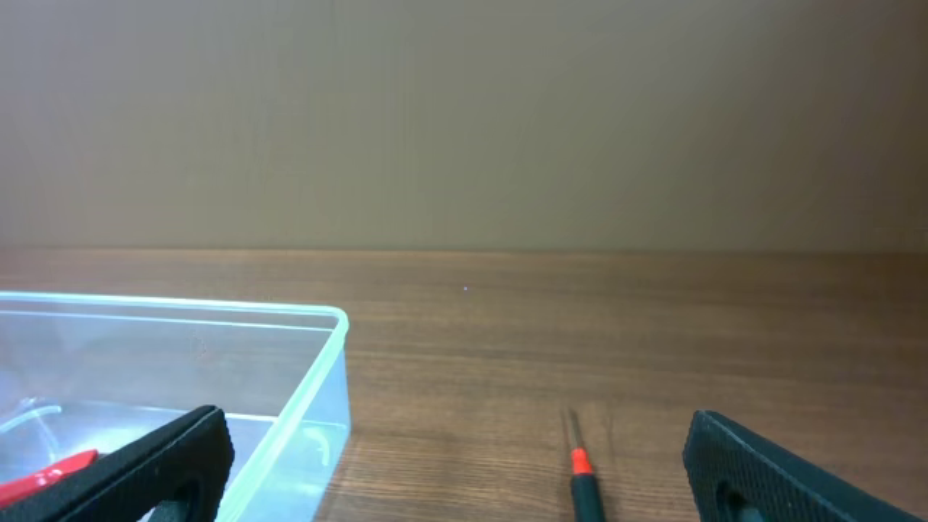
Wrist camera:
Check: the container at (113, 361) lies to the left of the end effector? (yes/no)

yes

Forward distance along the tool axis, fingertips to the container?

roughly 22.2 centimeters

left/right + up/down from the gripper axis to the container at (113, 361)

left: 27.0 centimeters, down: 15.1 centimeters

